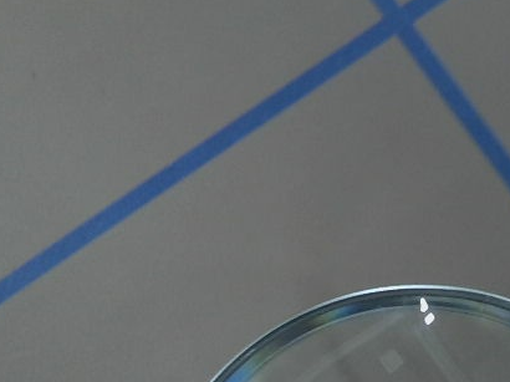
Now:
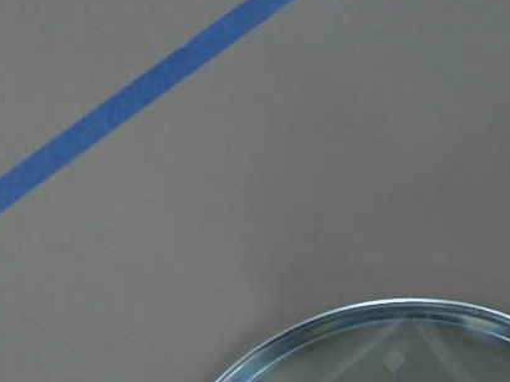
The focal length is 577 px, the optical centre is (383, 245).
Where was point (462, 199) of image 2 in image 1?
[376, 270]
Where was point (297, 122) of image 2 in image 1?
[258, 205]
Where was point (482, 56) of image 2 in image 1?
[399, 160]
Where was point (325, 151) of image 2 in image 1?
[277, 228]
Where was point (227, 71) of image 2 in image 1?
[208, 164]
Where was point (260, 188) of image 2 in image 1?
[228, 253]
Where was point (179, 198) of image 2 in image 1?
[170, 257]
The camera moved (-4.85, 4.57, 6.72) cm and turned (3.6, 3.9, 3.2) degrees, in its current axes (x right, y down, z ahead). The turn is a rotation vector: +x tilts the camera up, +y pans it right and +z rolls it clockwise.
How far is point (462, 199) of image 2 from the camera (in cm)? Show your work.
Same point in image 1: (376, 270)
Lens distortion: small
Without the rotation = (376, 270) rotated by (-3.6, -3.9, -3.2) degrees = (339, 308)
Parallax in x = 339 - 462 = -123 px
Pixels from centre = 339 - 383 = -44 px
Depth = (focal length * move right - pixels from centre * move ahead) / parallax = (577 * (-4.85) - (-44) * 6.72) / (-123) = (-2798.45 - (-295.68)) / (-123) = -2502.77 / (-123) = 20.3 cm
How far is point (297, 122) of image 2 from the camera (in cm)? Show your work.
Same point in image 1: (258, 205)
Lens distortion: small
Without the rotation = (258, 205) rotated by (-3.6, -3.9, -3.2) degrees = (215, 249)
Parallax in y = 249 - 122 = 127 px
Pixels from centre = 249 - 245 = 4 px
Depth = (focal length * move down - pixels from centre * move ahead) / parallax = (577 * 4.57 - 4 * 6.72) / 127 = (2636.89 - 26.88) / 127 = 2610.01 / 127 = 20.6 cm
